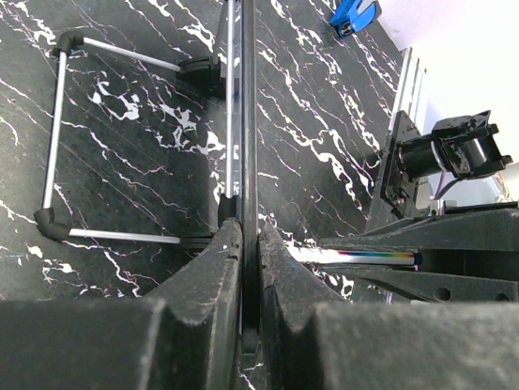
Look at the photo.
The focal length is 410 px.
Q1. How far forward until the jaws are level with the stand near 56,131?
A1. About 12.7 centimeters.

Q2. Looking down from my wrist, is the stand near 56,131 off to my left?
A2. Yes.

